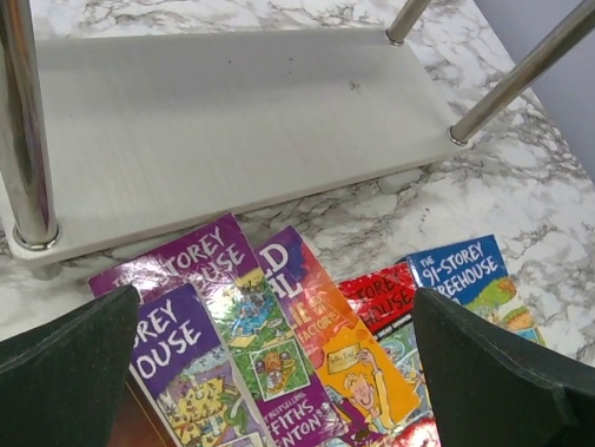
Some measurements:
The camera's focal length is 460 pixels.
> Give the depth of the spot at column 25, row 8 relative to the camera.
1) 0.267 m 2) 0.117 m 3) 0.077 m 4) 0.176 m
4)
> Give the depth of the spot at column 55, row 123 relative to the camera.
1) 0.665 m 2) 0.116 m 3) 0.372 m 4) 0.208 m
3)
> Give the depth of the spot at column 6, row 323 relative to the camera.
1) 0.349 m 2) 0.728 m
1)
